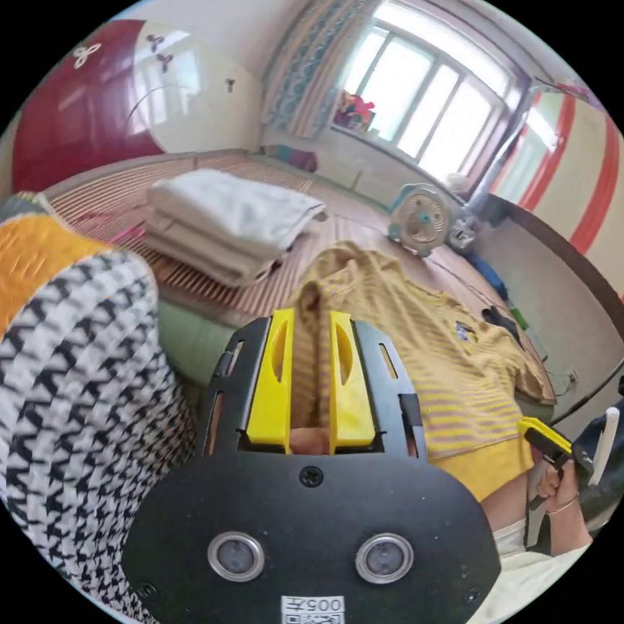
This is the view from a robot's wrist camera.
the point at (x=318, y=211) range from camera (centimetres): 59.4
depth of the point at (x=307, y=324) (centimetres): 38.3
camera proximity the point at (x=476, y=285) vs the point at (x=150, y=308): point at (x=150, y=308)
direct distance the point at (x=318, y=211)–the point at (x=419, y=286) (centimetres): 46.5
measured distance the point at (x=150, y=308) to the point at (x=307, y=324) (centimetres): 26.4
farther item, the point at (x=286, y=468) vs the point at (x=333, y=226): point at (x=333, y=226)
3D dist the point at (x=476, y=285) to the point at (x=333, y=226) (centimetres): 125.7
